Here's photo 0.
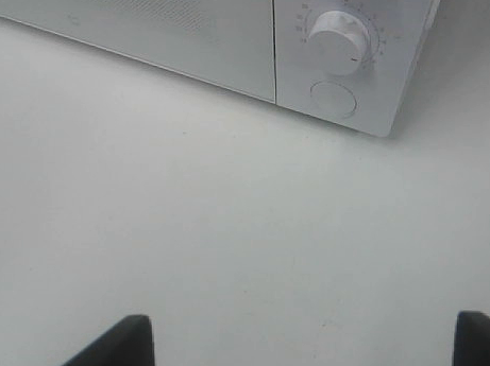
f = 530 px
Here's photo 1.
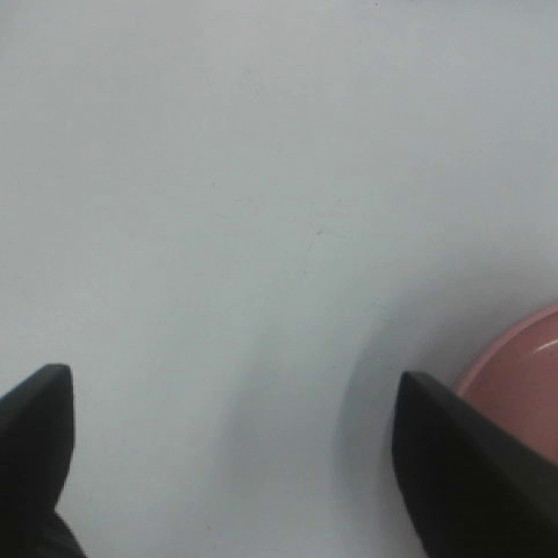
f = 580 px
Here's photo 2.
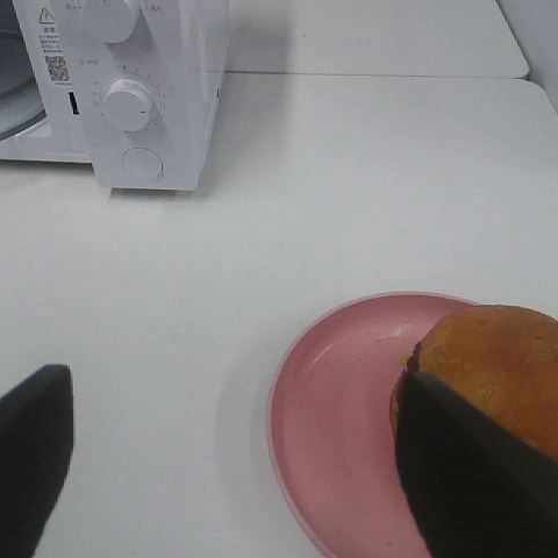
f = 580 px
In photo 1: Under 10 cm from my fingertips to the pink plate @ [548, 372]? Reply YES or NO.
NO.
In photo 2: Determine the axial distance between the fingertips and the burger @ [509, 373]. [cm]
Approx. 12.1 cm.
